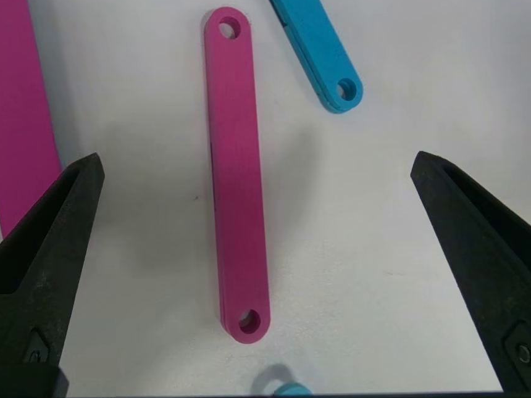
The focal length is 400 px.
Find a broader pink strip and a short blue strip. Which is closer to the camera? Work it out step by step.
Broader pink strip: pixel (3, 86), depth ≈ 12.4 cm
Short blue strip: pixel (311, 39), depth ≈ 16.5 cm
Compare the depths: 12.4 < 16.5
Closer: broader pink strip
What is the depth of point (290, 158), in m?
0.166
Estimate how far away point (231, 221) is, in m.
0.148
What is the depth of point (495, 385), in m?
0.198
